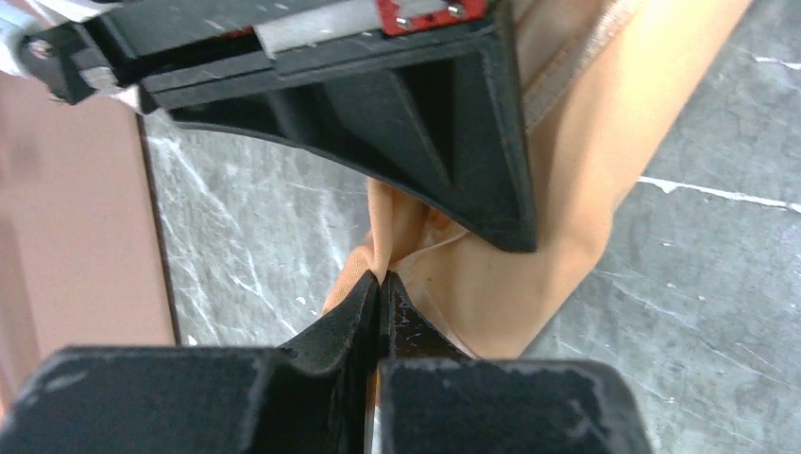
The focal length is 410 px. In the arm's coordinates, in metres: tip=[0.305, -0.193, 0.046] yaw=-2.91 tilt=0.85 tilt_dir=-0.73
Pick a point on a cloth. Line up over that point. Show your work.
Cloth: at (616, 56)
Going straight down, the gripper lands at: (430, 254)
Gap right in the picture ≈ 0.066 m
Gap up in the picture ≈ 0.074 m
Picture right, in the arm's axes = (cos(yaw), sin(yaw)) = (cos(-2.91), sin(-2.91)) = (-0.973, -0.230)
Picture up, in the arm's axes = (-sin(yaw), cos(yaw)) = (0.230, -0.973)
Move = gap right × picture right + gap up × picture up = 0.066 × (-0.973, -0.230) + 0.074 × (0.230, -0.973) = (-0.047, -0.087) m
Goal = tip + move = (0.305, -0.193) + (-0.047, -0.087) = (0.258, -0.280) m
Length of the move = √((-0.047)² + (-0.087)²) = 0.099 m
Lined up to begin with (within 0.02 m)? 0.099 ≥ 0.02, so no
